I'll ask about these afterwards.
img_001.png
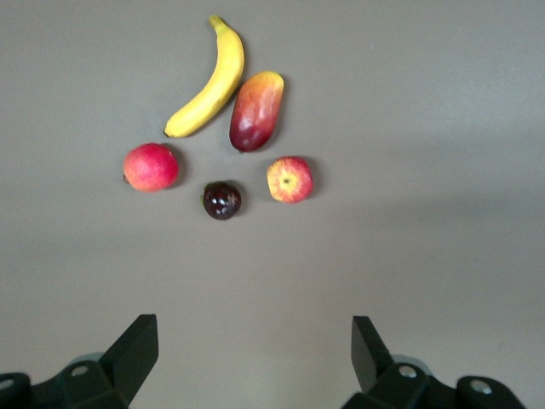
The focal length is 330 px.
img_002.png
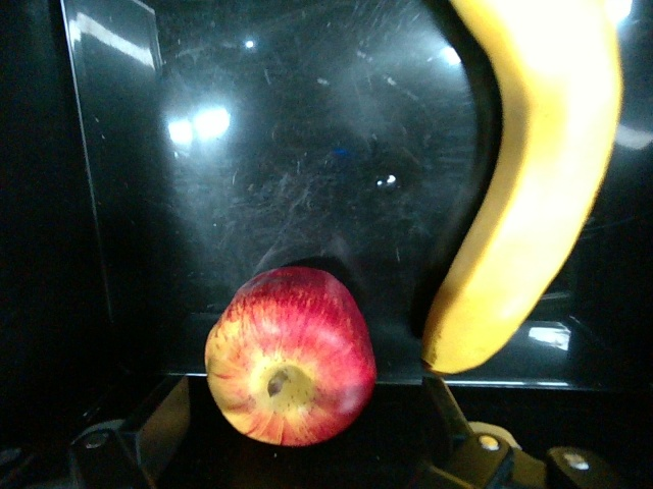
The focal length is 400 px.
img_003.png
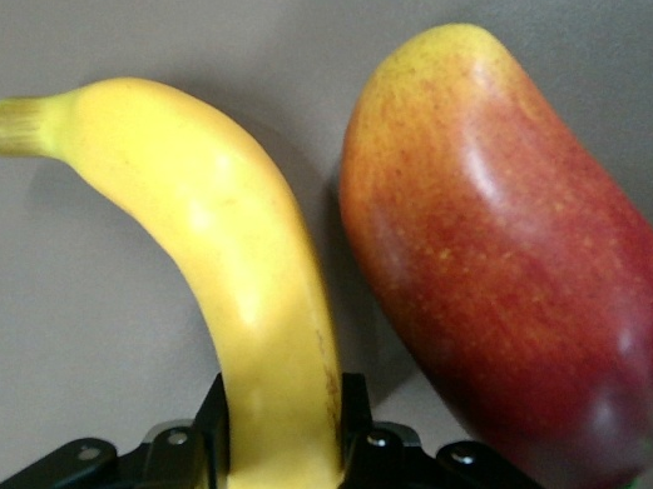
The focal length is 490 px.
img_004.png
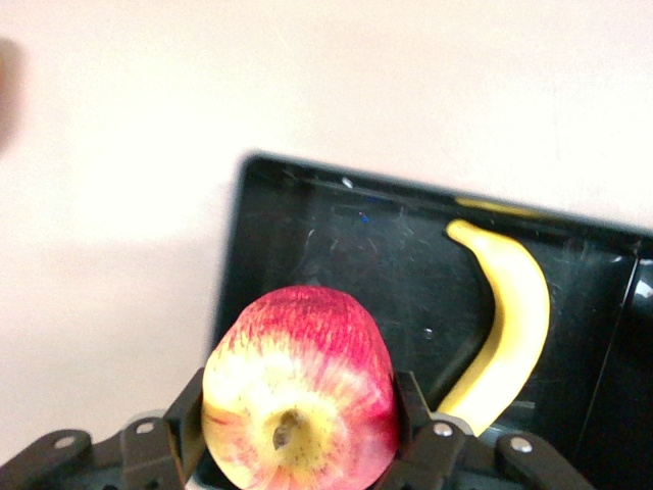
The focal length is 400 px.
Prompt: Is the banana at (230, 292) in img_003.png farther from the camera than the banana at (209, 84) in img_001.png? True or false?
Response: False.

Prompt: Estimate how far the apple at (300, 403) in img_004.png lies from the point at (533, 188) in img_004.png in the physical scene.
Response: 289 mm.

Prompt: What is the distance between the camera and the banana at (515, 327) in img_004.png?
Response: 301 mm.

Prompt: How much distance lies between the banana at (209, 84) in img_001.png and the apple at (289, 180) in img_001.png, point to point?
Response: 184 mm.

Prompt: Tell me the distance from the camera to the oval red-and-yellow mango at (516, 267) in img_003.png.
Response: 100 mm.

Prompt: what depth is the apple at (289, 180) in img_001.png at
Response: 469 mm.

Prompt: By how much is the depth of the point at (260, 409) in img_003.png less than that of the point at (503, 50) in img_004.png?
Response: 190 mm.

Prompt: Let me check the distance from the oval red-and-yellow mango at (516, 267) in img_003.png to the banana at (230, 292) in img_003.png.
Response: 68 mm.

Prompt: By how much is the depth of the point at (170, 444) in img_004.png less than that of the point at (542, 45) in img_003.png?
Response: 40 mm.

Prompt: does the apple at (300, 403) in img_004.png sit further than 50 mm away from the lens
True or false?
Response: True.

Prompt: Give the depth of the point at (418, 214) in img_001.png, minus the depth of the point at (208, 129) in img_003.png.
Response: 394 mm.

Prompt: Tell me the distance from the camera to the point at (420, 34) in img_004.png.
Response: 322 mm.

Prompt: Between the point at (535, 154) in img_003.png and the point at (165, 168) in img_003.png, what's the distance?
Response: 87 mm.

